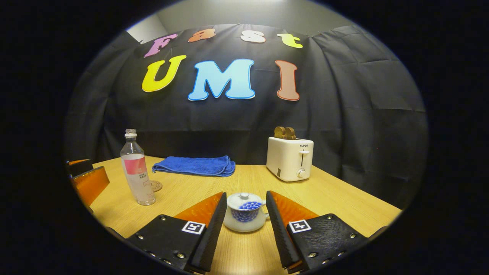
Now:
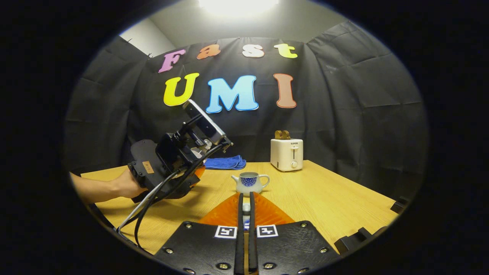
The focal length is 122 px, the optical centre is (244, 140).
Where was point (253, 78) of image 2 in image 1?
[251, 62]
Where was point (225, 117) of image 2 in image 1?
[211, 107]
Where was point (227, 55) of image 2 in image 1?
[222, 39]
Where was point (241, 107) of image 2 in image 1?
[232, 94]
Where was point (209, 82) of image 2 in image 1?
[196, 65]
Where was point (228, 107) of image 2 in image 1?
[216, 94]
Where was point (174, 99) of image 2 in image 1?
[153, 84]
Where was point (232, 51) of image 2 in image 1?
[228, 35]
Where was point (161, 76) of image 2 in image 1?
[145, 60]
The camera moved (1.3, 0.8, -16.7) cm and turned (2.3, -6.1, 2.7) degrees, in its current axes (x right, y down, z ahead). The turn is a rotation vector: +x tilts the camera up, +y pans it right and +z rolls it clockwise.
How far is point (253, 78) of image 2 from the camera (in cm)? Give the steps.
Same point in image 1: (251, 62)
Lens distortion: too large to triangulate
Estimated depth ≈ 76.1 cm
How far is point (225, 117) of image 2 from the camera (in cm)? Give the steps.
Same point in image 1: (211, 107)
Lens distortion: too large to triangulate
Estimated depth ≈ 75.2 cm
